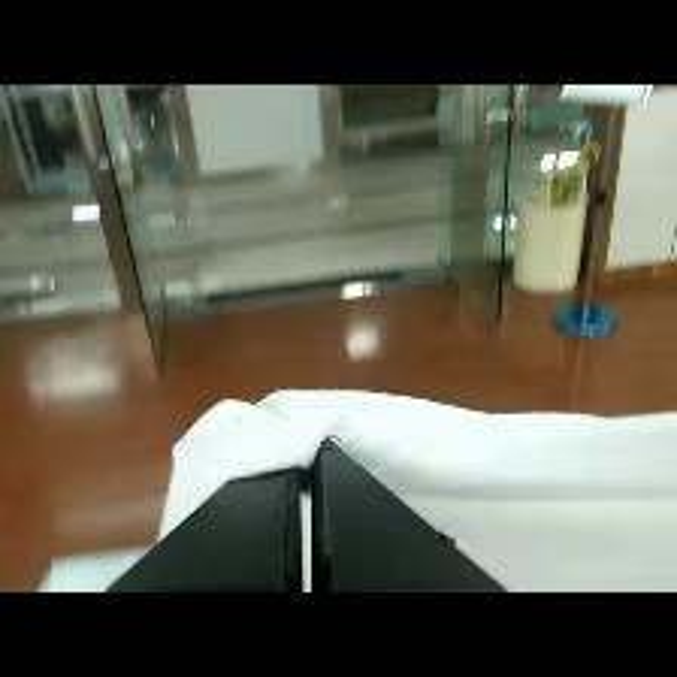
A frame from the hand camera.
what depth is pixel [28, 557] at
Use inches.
~34.1 in
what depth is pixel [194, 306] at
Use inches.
~55.0 in
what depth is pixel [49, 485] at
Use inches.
~38.6 in
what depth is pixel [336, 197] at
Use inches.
~52.5 in
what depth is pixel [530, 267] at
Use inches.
~53.0 in
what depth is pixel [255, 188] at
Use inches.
~50.9 in
